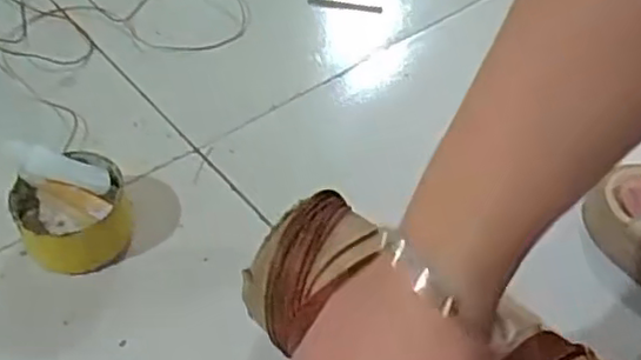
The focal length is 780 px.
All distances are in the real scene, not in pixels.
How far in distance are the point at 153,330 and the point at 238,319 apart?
0.198 feet

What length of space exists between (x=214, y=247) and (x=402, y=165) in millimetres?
194

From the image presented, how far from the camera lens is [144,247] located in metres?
0.59

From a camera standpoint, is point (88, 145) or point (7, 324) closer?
point (7, 324)

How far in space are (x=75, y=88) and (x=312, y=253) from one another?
1.104 feet

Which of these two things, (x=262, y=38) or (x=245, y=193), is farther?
(x=262, y=38)

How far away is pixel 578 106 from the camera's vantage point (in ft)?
1.03

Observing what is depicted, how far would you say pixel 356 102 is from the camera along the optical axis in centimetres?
72.3

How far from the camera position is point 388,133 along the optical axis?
72.4 centimetres

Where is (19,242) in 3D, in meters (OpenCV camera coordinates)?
(-0.226, 0.047, 0.578)

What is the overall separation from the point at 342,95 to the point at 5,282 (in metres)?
0.34

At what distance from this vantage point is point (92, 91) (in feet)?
2.32

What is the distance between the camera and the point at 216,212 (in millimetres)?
624

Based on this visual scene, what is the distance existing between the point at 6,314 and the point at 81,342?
2.33 inches

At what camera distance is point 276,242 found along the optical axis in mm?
489

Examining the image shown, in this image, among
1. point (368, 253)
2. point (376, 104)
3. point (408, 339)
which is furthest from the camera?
point (376, 104)

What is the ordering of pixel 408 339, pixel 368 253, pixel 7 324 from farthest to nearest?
1. pixel 7 324
2. pixel 368 253
3. pixel 408 339

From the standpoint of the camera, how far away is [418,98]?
2.416 feet

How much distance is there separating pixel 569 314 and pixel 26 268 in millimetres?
406

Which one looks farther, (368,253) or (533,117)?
(368,253)

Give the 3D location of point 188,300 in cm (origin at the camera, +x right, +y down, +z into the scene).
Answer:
(-9.7, 8.9, 56.8)

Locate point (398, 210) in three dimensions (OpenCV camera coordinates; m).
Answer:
(0.068, 0.026, 0.681)

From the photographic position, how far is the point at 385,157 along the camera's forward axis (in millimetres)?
705
